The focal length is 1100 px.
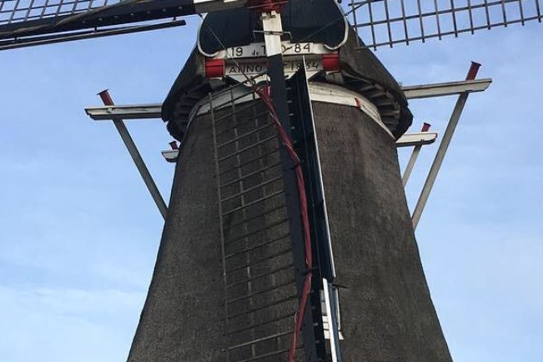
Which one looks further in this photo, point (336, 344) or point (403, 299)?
point (403, 299)

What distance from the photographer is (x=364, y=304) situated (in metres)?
15.5

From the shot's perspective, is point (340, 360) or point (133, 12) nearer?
point (340, 360)

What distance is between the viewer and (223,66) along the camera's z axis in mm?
16688

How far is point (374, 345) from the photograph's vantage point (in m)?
15.0

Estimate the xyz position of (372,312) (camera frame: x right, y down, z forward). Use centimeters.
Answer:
(143, 186, 1547)

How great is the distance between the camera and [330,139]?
17.2 metres

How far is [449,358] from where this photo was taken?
1658 centimetres

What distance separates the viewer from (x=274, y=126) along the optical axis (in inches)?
616

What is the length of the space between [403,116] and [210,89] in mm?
3463

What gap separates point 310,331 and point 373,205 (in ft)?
12.4

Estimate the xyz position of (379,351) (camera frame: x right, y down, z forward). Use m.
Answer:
(1.48, 2.35, 15.00)

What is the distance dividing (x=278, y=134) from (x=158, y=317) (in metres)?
3.30

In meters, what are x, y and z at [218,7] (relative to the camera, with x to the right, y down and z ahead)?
(-0.79, -2.57, 16.52)

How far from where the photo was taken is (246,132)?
1670 centimetres

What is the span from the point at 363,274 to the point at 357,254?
0.34 meters

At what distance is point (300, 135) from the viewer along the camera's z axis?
1529 centimetres

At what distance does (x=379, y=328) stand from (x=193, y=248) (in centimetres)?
314

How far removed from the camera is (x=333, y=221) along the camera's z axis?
1632cm

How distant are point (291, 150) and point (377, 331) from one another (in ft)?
9.22
